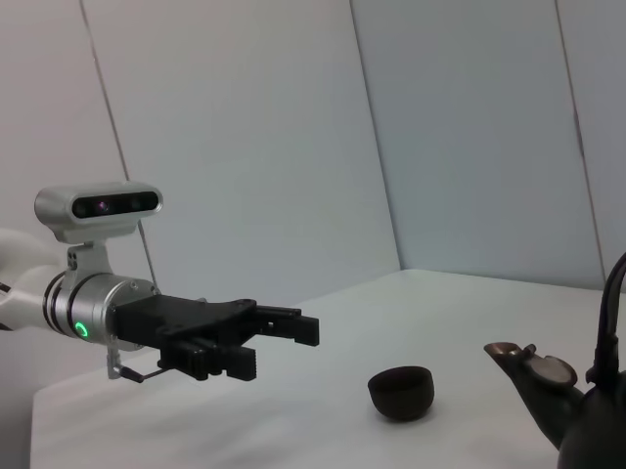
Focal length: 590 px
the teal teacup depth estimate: not in the image
camera-to-pixel (x=608, y=205) distance: 644 mm
pixel (x=382, y=32) camera depth: 891 mm
pixel of the teacup: (x=401, y=392)
